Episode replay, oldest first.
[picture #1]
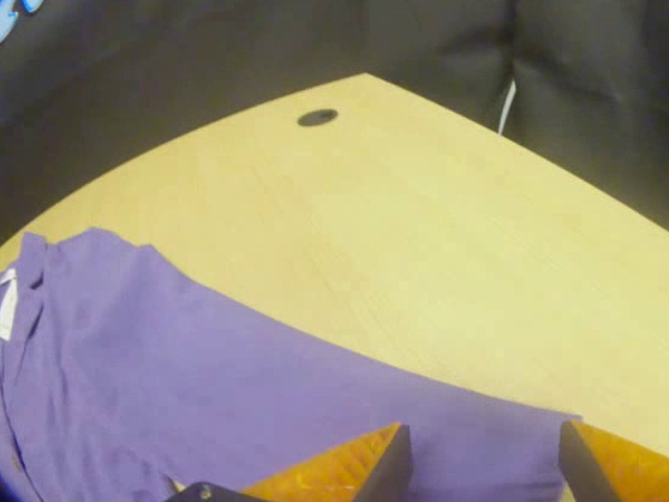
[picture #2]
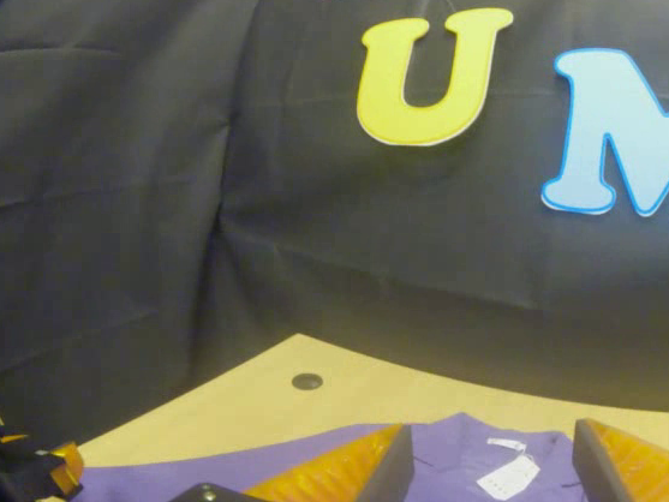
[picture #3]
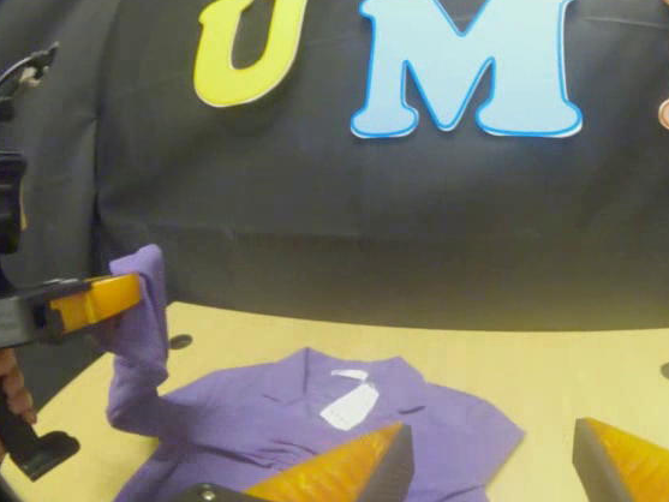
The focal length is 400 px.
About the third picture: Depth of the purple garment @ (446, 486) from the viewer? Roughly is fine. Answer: 27 cm
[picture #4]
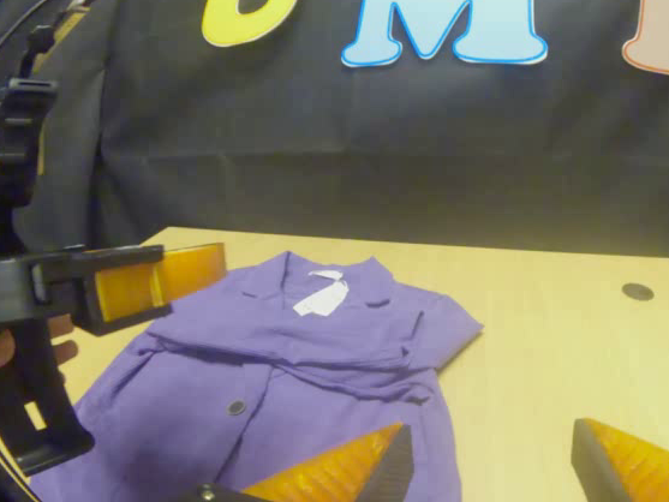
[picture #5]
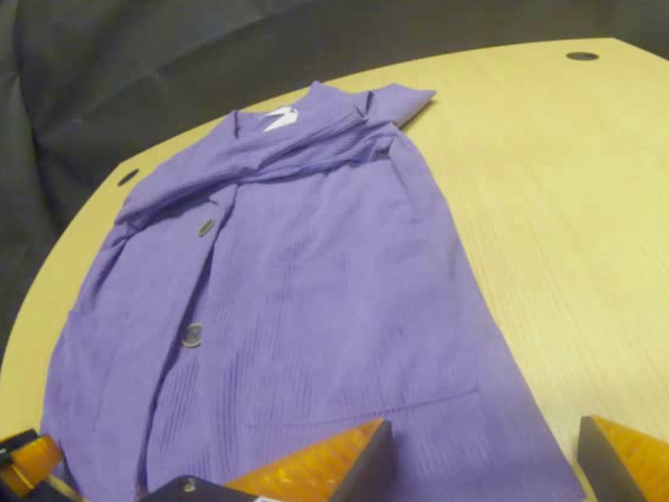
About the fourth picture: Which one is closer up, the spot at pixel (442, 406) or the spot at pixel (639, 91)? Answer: the spot at pixel (442, 406)
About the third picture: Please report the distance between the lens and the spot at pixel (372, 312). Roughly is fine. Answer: 66 cm
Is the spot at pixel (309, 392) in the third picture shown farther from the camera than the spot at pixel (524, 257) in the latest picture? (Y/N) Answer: Y
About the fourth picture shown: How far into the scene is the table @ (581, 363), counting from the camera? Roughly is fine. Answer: 33 cm
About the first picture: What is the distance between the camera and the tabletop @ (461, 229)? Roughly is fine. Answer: 25 cm
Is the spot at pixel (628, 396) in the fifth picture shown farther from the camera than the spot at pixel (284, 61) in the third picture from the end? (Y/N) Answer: N
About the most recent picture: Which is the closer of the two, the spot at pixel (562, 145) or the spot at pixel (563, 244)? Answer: the spot at pixel (563, 244)
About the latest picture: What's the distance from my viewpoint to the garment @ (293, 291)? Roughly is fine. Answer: 25 cm
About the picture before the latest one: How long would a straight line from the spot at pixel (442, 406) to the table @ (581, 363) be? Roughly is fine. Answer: 17 cm
